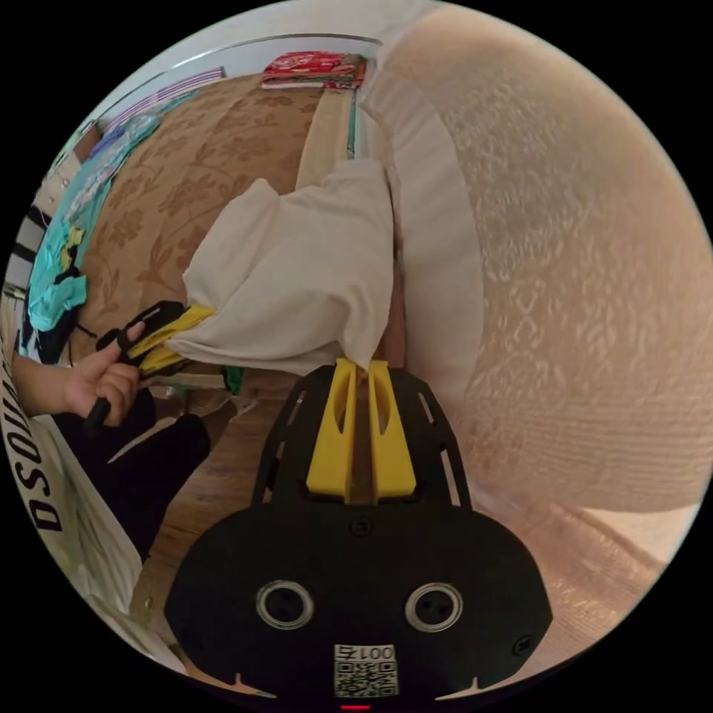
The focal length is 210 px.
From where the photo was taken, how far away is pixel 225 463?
41.28 inches

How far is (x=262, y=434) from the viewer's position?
40.89 inches

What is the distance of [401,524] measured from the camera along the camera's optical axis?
45mm

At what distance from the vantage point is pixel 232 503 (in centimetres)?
103.3

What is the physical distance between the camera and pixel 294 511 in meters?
0.047

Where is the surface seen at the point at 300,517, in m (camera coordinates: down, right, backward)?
(0.041, -0.016, -0.046)

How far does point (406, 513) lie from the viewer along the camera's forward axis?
0.047m

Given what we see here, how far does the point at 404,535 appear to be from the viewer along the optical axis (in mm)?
43

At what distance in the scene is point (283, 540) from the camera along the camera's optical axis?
0.040 m

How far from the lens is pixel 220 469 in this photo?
1047mm
